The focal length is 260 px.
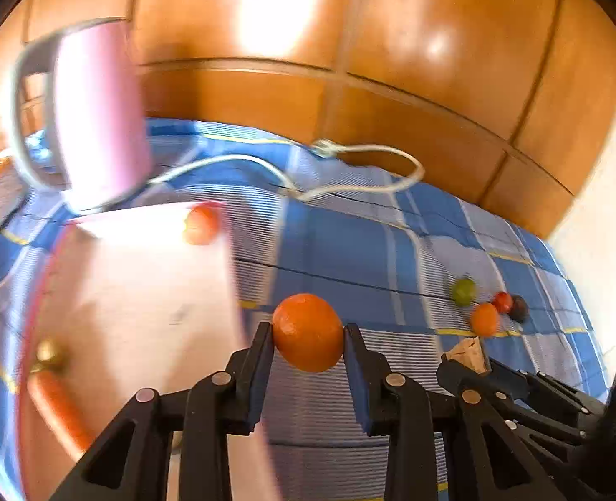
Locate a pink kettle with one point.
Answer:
(97, 122)

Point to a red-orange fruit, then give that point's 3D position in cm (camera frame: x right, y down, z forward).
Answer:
(201, 225), at (-9.6, -2.3, 21.7)

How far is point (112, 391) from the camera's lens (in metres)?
0.122

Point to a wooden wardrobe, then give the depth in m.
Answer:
(393, 55), 0.305 m

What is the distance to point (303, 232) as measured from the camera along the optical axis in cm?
27.8

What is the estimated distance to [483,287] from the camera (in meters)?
0.291

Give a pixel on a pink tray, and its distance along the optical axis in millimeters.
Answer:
(142,289), 187 millimeters

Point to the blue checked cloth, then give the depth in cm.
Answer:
(351, 255), 27.3 cm

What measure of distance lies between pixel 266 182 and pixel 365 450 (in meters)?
0.324

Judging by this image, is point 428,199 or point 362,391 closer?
point 362,391

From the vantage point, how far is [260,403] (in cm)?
7.6

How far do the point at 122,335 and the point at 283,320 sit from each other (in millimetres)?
145

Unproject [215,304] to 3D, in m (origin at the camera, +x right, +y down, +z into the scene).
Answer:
(-0.074, 0.043, 0.195)

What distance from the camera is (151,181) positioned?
29.1cm

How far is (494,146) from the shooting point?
391mm

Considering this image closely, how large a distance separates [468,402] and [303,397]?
129mm

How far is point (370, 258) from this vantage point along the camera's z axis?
0.907 feet

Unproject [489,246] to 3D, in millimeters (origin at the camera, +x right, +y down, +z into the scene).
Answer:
(320, -10, 369)

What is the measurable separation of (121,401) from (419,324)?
0.270 metres

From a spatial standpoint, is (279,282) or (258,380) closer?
(258,380)

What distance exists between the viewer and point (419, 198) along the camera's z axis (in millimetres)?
401

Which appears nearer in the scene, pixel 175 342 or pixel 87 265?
pixel 175 342
